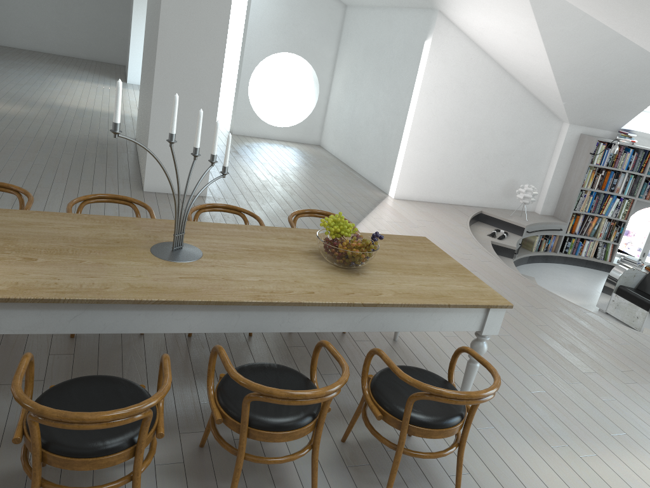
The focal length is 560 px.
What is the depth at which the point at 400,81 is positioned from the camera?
8211 millimetres

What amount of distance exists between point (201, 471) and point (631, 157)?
8338mm

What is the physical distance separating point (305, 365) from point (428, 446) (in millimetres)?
925

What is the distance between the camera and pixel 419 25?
7826 mm

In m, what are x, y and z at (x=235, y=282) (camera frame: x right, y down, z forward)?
(-0.43, 0.27, 2.72)

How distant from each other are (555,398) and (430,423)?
1.73 meters

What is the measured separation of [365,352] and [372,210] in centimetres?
368

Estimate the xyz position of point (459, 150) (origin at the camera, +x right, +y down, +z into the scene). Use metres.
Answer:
(1.98, -1.12, 8.27)

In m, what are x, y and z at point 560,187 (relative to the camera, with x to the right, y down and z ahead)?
(3.76, -0.63, 8.99)

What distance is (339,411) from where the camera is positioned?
3.23m

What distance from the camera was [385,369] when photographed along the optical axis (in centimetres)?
282

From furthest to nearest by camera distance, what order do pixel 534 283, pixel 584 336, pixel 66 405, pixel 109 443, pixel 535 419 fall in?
pixel 534 283 > pixel 584 336 > pixel 535 419 > pixel 66 405 > pixel 109 443

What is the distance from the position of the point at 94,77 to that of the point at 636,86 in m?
11.9

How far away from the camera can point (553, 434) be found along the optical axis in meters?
3.42

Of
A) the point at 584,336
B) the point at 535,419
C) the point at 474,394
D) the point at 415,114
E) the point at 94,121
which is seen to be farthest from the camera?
the point at 94,121

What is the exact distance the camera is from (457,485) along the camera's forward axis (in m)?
2.68

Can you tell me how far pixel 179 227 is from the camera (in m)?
2.87

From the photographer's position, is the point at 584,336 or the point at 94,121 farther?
the point at 94,121

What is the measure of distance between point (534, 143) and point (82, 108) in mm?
7727

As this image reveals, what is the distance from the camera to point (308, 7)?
1009 cm

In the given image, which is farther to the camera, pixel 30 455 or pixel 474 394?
pixel 30 455

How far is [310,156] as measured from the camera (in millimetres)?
9897

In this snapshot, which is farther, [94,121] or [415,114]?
[94,121]
